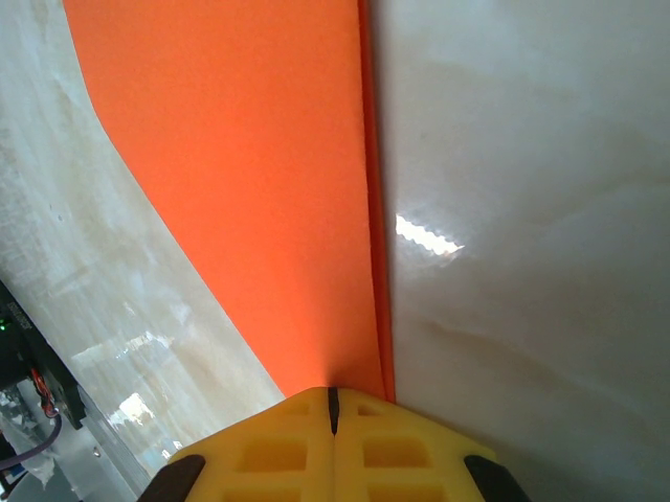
What distance separates the spot at (394, 424) from the camera, in centimeters? A rough figure will do.
Answer:
Approx. 7cm
i need the depth for the spot at (217, 300)
(Unit: centimeters) A rough figure will do.
Answer:
Approx. 12cm
camera to the spot at (224, 271) distance pls
(Unit: centimeters) A rough figure will do.
Answer:
Approx. 10cm
Tell me the distance from the camera to the spot at (465, 289). (Unit: centimeters) A rough figure will do.
Answer:
Approx. 6cm
The spot at (408, 435) closer than the spot at (111, 58)? True or false?
Answer:
True
Find the distance between the spot at (34, 334) and the camera. (Unit: centimeters) A rough figure will do.
Answer:
Approx. 36cm
